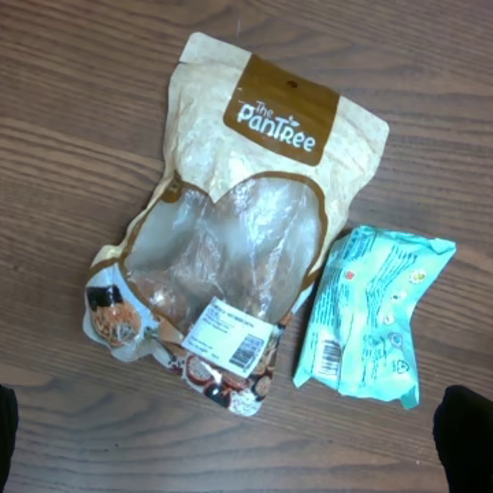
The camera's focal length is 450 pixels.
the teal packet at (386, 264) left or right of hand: Right
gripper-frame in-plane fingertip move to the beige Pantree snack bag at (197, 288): Left 0.6 in / down 2.8 in
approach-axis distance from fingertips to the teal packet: 7.1 in
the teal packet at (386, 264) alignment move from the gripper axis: Right 4.2 in / down 2.5 in
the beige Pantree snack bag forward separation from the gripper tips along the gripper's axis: 6.5 in
